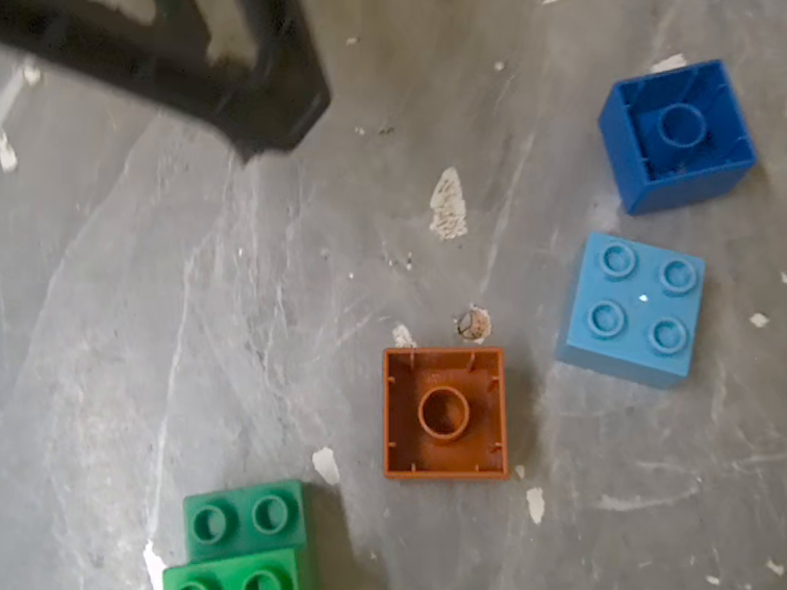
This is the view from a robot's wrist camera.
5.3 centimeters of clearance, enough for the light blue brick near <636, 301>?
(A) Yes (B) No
A
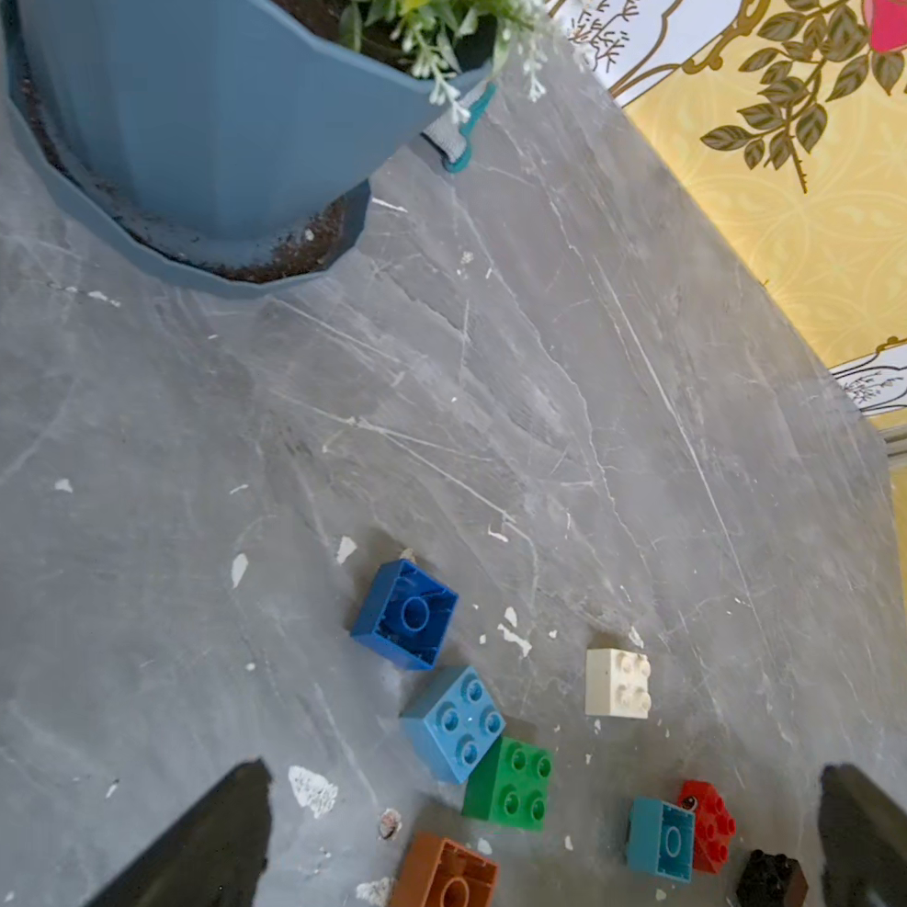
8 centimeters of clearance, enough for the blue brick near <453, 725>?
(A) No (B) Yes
B
